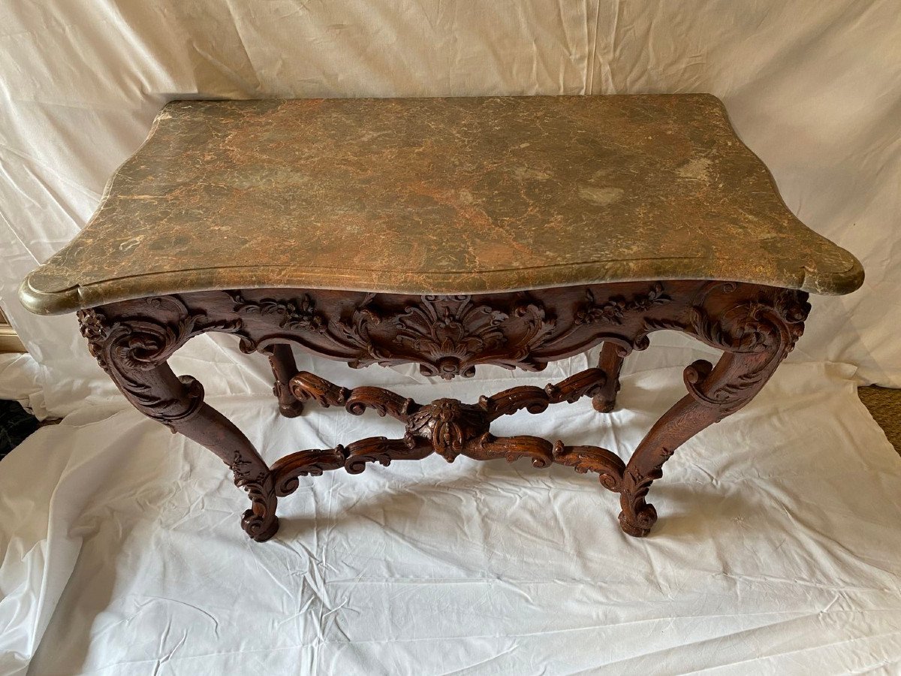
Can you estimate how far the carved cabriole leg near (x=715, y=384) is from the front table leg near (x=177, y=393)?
~0.91 metres
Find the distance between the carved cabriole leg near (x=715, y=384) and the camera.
~1.41 metres
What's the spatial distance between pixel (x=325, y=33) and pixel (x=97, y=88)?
~0.43 metres
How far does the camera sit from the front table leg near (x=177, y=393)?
~1.41 metres
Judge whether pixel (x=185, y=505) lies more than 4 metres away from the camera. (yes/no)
no
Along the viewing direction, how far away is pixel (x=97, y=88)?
~1.52 metres
